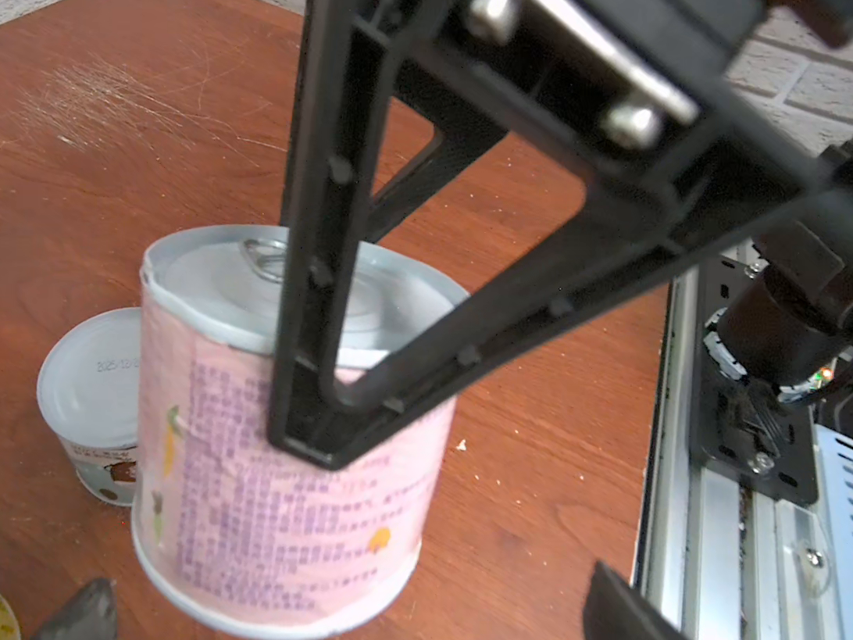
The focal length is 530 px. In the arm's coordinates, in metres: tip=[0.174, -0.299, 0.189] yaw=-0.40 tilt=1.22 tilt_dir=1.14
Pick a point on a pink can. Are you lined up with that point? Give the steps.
Pink can: at (290, 505)
Going straight down, the gripper lands at: (341, 630)
Gap right in the image ≈ -0.011 m
Gap up in the image ≈ 0.014 m
Image right, in the arm's axes = (cos(yaw), sin(yaw)) = (cos(-0.40), sin(-0.40)) = (0.921, -0.389)
Image up, in the arm's axes = (-sin(yaw), cos(yaw)) = (0.389, 0.921)
Move = gap right * image right + gap up * image up = -0.011 * (0.921, -0.389) + 0.014 * (0.389, 0.921) = (-0.005, 0.017) m
Target = tip + move = (0.174, -0.299) + (-0.005, 0.017) = (0.169, -0.282) m
Length of the move = sqrt((-0.005)^2 + 0.017^2) = 0.018 m
Lined up (within 0.02 m)? 0.018 < 0.02, so yes
